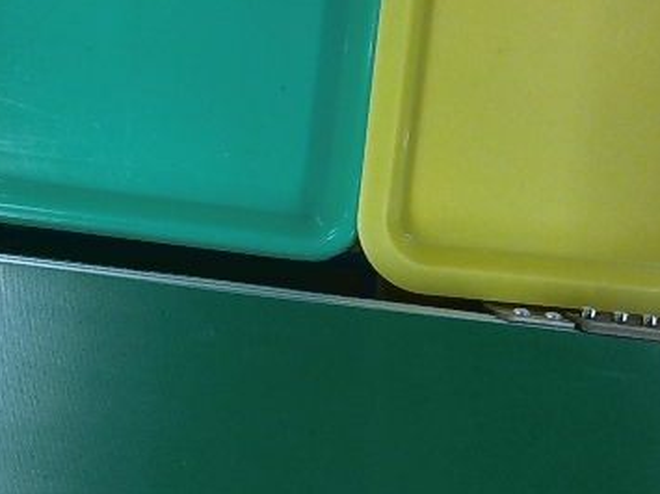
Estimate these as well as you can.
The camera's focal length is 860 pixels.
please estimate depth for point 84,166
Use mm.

436 millimetres

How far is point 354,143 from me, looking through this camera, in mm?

425 millimetres

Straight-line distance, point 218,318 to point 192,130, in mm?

109 millimetres

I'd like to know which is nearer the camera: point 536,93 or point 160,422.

point 160,422

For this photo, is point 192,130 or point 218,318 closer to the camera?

point 218,318

